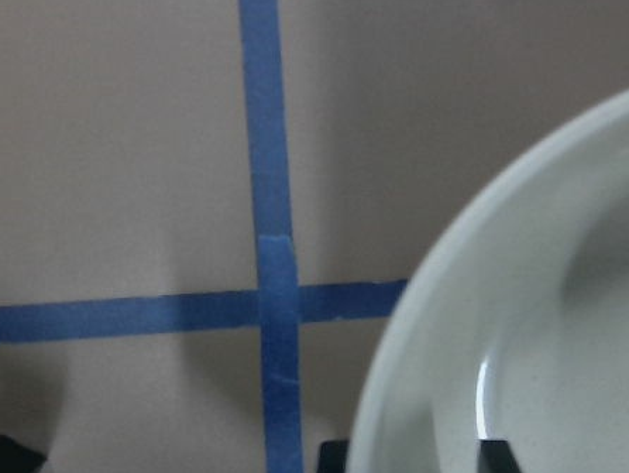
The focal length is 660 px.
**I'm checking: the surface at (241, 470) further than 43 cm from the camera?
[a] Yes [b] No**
[b]

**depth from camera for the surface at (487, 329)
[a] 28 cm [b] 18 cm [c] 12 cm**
[b]

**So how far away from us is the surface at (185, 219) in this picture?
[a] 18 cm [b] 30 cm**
[a]

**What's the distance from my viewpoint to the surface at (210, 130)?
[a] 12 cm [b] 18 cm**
[b]

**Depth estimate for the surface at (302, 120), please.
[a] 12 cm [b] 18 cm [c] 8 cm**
[b]

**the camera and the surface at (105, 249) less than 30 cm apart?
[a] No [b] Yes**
[b]

